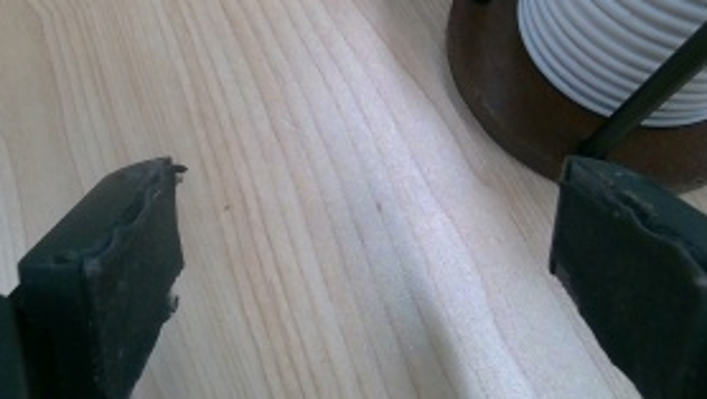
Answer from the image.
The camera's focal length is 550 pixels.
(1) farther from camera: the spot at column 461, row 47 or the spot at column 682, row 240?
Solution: spot at column 461, row 47
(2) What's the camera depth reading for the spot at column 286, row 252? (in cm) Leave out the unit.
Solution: 16.6
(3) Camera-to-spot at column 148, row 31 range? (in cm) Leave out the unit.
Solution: 19.3
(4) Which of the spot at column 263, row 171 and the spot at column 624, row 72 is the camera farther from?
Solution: spot at column 263, row 171
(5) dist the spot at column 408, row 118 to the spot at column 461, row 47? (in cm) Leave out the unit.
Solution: 2.9
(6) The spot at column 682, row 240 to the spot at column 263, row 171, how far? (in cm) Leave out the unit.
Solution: 12.5
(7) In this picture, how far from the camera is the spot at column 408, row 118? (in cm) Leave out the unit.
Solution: 18.2
